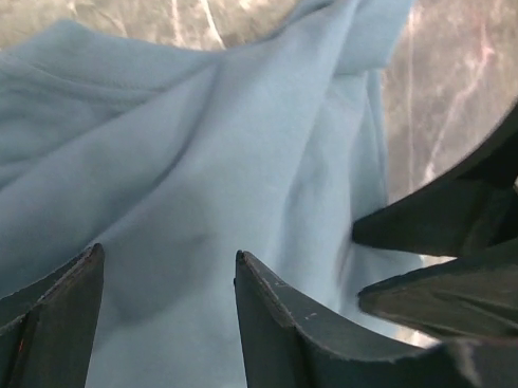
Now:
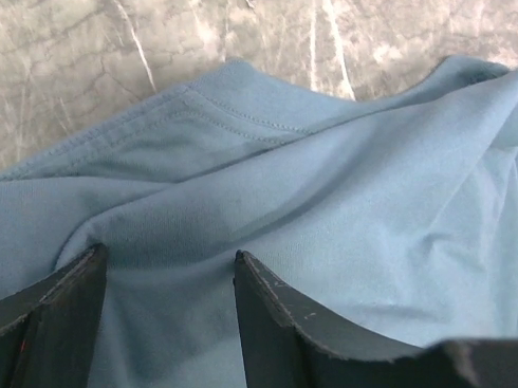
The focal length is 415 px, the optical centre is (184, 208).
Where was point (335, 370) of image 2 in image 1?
on the gripper
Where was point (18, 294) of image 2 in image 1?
on the gripper
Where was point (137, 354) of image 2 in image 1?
hidden
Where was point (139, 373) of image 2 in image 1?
hidden
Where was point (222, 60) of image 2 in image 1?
[71, 8]
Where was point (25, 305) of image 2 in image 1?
on the gripper
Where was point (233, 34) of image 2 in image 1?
out of view
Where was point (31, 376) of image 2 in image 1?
on the gripper
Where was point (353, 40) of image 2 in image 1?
out of view
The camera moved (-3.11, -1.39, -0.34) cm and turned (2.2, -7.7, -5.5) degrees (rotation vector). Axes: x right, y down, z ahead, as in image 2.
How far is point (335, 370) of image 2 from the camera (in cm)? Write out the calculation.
Match in image 1: it moves with the camera, so can't triangulate
Depth ≈ 5.1 cm
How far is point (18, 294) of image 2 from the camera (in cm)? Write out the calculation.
Match in image 1: it moves with the camera, so can't triangulate
Depth ≈ 9.9 cm
